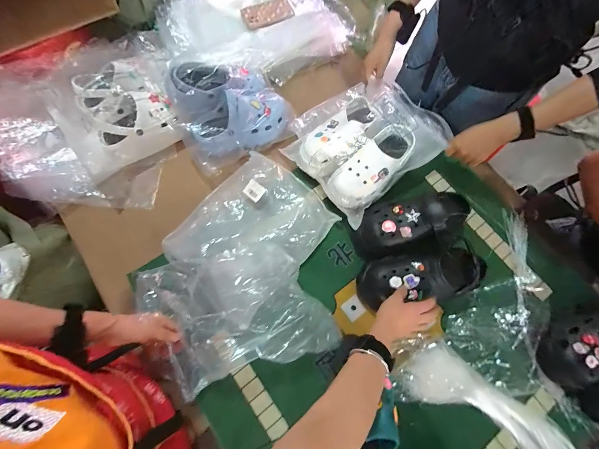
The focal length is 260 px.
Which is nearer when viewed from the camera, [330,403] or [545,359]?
[330,403]

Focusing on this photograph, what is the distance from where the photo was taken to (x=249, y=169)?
26.39 inches

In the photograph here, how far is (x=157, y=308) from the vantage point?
46.5cm

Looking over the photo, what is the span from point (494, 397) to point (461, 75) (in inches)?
28.89

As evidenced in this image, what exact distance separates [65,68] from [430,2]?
0.972 meters

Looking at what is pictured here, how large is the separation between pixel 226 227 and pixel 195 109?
306 millimetres

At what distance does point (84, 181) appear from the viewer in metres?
0.652

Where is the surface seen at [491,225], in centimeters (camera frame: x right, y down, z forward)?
(49.7, 0.3, 66.8)

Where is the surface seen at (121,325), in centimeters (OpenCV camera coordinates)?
(-28.7, 16.3, 41.6)

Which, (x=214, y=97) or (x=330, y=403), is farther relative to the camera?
(x=214, y=97)

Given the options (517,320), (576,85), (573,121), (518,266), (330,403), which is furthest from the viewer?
(573,121)

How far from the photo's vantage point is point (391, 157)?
60.0 cm

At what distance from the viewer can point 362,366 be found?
1.164ft

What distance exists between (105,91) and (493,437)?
45.86 inches

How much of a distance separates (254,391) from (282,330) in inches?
8.03

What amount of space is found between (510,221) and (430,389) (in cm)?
46.2

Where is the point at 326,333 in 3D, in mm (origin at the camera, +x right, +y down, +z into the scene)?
(50, 203, 481)

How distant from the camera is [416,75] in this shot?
2.257 ft

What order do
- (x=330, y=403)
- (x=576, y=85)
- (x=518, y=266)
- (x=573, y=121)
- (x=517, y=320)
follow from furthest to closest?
(x=573, y=121)
(x=518, y=266)
(x=517, y=320)
(x=576, y=85)
(x=330, y=403)

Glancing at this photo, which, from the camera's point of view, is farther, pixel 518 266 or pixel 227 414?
pixel 518 266

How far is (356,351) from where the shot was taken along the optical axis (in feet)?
1.255

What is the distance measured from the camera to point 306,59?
30.92 inches

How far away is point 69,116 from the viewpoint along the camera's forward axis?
618 millimetres
